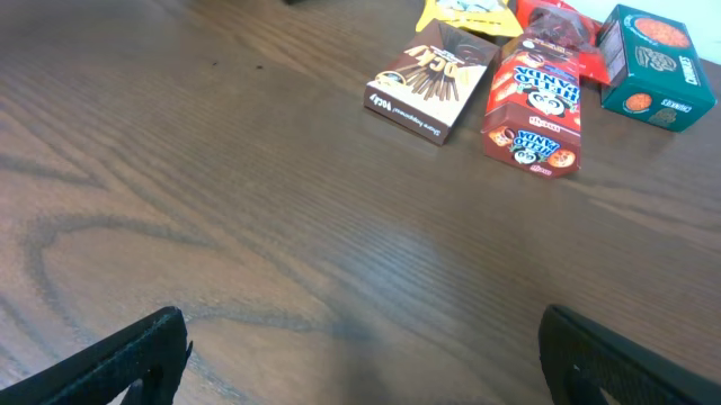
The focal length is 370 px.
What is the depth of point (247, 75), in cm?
31.5
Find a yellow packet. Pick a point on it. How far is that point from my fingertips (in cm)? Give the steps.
Where the fingertips would meet: pixel (356, 334), depth ~ 9.5 cm
Yellow packet: pixel (481, 16), depth ~ 38.9 cm
Ahead = object depth - fingertip depth = 38.9 - 9.5 = 29.4 cm
Right of the fingertips ~ 13.3 cm
Down from the fingertips ~ -23.3 cm
Straight-line distance = sqrt(ahead**2 + right**2 + down**2) = sqrt(29.4**2 + 13.3**2 + (-23.3)**2) = 39.8 cm
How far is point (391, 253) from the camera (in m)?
0.235
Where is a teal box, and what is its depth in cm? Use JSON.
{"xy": [659, 93], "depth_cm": 33.5}
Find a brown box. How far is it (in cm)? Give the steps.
Location: (419, 91)
Edges: (398, 57), (467, 97)
Apparent size = sqrt((467 - 398)**2 + (97 - 57)**2) = 80 px
True size ~ 6.9 cm
Depth = focal length * true size / apparent size = 370 * 6.9 / 80 = 31.9 cm
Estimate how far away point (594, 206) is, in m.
0.285
